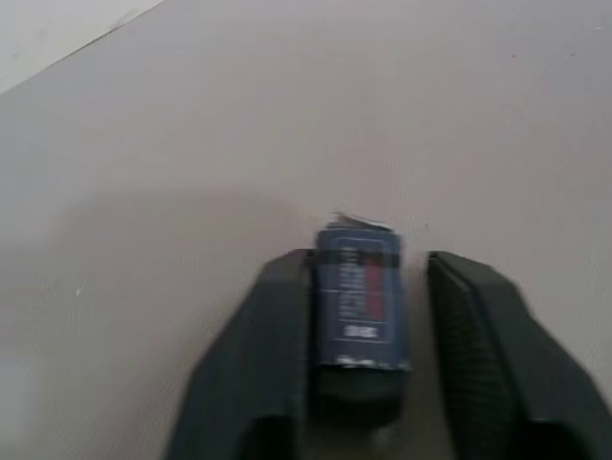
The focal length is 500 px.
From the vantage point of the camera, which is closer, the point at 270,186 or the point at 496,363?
the point at 496,363

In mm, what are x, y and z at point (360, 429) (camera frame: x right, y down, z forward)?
(10, 37, 92)

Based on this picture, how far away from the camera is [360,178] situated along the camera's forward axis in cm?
12.9

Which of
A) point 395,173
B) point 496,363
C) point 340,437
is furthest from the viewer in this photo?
point 395,173

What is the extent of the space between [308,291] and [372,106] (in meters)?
0.079

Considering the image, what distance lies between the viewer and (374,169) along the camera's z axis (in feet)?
0.427

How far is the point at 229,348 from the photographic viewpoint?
0.067 metres

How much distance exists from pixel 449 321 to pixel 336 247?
2.5 centimetres

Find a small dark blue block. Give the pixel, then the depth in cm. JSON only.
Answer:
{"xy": [360, 301], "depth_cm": 8.6}

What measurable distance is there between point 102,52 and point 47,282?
0.309 ft

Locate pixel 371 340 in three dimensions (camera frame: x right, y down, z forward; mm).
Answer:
(11, 18, 81)

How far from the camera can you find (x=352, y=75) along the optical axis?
0.156 m

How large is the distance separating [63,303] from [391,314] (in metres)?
0.073

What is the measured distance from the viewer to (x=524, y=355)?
62 mm

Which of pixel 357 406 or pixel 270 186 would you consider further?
pixel 270 186

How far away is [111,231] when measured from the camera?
0.406 feet

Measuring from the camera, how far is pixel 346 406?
8.1 cm

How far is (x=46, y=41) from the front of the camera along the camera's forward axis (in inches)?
7.08
